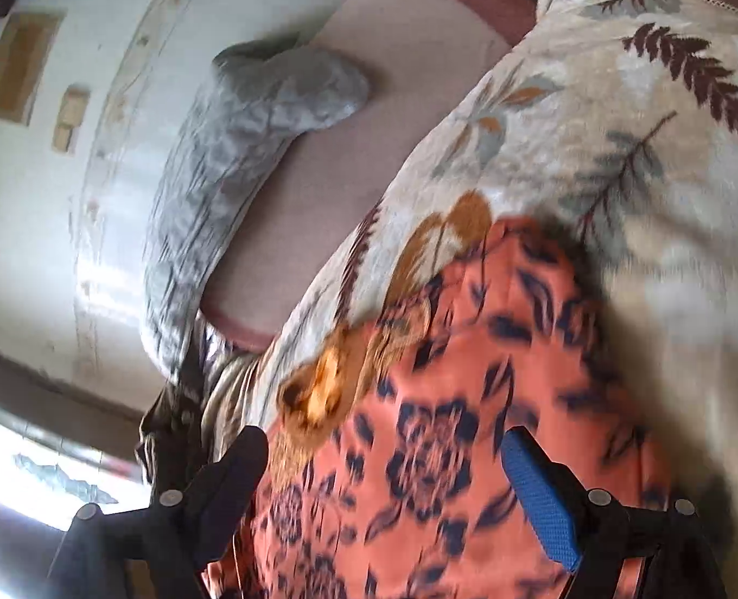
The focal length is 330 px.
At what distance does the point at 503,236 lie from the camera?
176 mm

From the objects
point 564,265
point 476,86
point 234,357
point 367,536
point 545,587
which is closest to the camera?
point 545,587

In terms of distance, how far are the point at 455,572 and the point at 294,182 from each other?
1.482 feet

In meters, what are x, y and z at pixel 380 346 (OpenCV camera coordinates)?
(0.009, 0.037, 0.263)

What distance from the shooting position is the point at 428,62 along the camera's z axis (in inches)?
13.13

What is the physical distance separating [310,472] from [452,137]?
363 mm

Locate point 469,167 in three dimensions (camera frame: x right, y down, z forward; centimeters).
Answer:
(8.8, -11.9, 27.1)

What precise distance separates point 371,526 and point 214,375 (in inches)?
23.58

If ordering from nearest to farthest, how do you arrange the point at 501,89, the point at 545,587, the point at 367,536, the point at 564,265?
the point at 545,587, the point at 564,265, the point at 367,536, the point at 501,89

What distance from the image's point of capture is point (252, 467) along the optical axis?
8.8cm

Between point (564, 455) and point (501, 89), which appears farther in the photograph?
point (501, 89)

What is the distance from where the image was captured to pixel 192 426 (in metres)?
0.653

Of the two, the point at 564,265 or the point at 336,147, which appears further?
the point at 336,147

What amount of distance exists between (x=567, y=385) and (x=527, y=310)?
0.149 ft

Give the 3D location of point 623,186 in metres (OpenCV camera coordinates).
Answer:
(0.138, -0.067, 0.137)

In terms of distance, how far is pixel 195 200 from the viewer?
38.7 centimetres

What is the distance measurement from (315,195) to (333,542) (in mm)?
409

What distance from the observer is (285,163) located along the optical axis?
412mm

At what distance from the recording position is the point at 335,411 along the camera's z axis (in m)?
0.280

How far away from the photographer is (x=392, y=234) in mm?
341

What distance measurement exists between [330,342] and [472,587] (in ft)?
0.811

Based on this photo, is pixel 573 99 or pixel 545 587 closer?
pixel 545 587

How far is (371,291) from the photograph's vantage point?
328 millimetres
